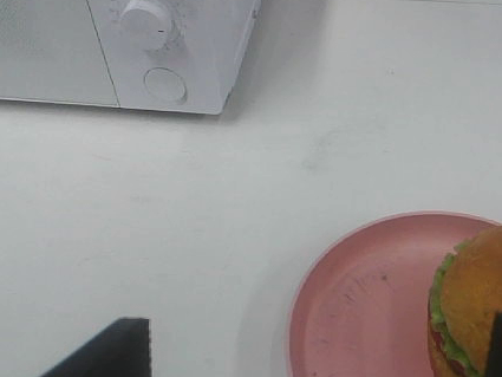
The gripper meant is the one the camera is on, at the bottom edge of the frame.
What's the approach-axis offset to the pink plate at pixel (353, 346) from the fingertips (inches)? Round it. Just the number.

9

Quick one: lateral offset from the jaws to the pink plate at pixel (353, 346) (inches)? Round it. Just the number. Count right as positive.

1

